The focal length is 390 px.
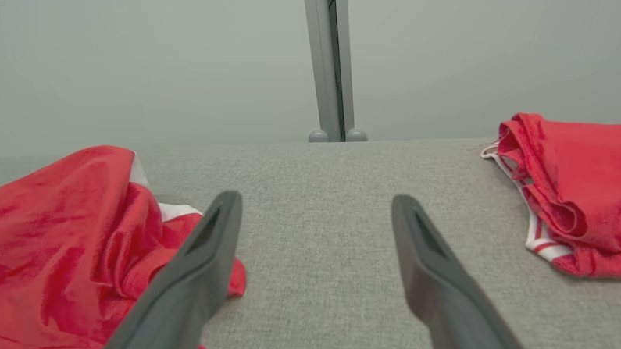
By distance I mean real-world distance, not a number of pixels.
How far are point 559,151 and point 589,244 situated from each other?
87 millimetres

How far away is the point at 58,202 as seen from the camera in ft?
0.81

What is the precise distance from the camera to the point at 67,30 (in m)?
0.70

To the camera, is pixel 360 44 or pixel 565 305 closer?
pixel 565 305

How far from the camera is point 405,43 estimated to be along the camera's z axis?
0.61m

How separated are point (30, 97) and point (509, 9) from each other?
918 mm

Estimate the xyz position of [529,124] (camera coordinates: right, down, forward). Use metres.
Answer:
(0.179, -0.041, 0.308)

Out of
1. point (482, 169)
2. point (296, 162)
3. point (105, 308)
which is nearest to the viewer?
point (105, 308)

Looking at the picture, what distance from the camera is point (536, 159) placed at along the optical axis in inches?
10.87

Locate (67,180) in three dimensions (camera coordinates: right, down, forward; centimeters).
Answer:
(-16.1, 0.4, 25.5)

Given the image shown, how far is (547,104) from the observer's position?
2.033ft

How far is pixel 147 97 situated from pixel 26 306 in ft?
2.06

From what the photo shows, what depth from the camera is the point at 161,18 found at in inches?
26.07

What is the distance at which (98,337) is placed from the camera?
179mm

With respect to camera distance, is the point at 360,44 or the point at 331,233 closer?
the point at 331,233

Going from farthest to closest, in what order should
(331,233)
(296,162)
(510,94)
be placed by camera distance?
(510,94), (296,162), (331,233)

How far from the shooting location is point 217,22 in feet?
2.12

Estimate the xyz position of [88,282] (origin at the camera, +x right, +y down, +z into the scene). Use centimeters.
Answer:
(-11.1, 5.4, 19.1)

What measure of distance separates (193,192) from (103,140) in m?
0.59

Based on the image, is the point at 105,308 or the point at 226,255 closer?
the point at 226,255

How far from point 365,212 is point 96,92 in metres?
0.70

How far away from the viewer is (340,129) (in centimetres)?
73.2

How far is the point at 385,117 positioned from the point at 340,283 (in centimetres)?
50.3
